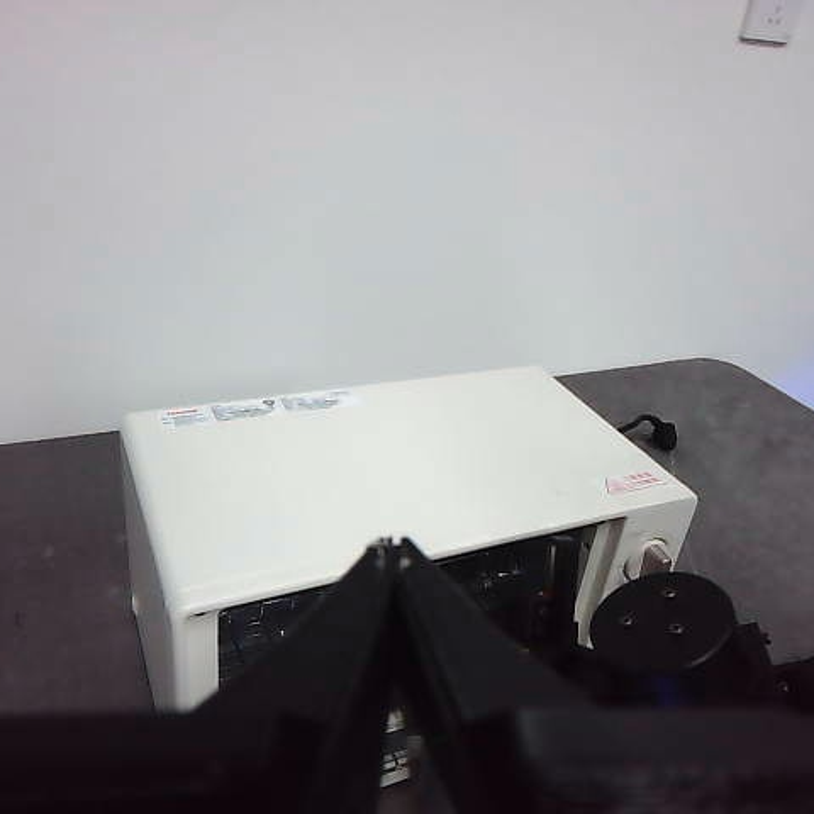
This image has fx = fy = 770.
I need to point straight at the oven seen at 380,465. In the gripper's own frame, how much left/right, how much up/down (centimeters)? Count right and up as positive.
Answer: (-0.9, -15.1)
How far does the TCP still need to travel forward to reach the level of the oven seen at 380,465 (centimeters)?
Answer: 37.6
